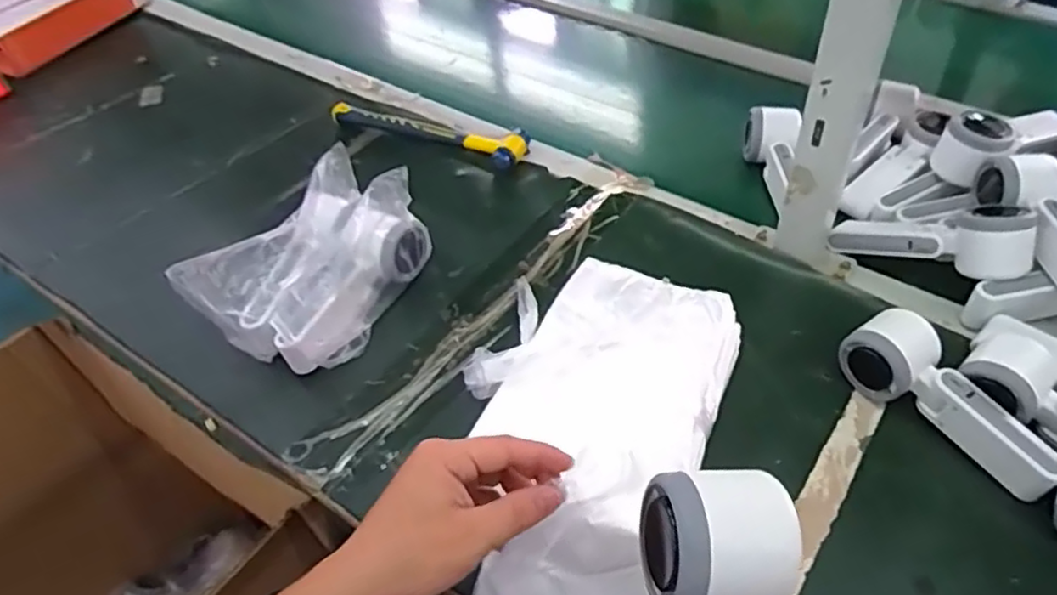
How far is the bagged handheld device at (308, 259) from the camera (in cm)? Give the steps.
Edge pixels: (205, 317), (407, 168)
Actual span ≈ 22.1 cm
Span in the image = √((407 - 205)² + (317 - 168)²) = 251 px
Focal length ≈ 680 px
Distance from the camera = focal length · actual span / span in the image = 680 · 22.1 / 251 = 59.9 cm
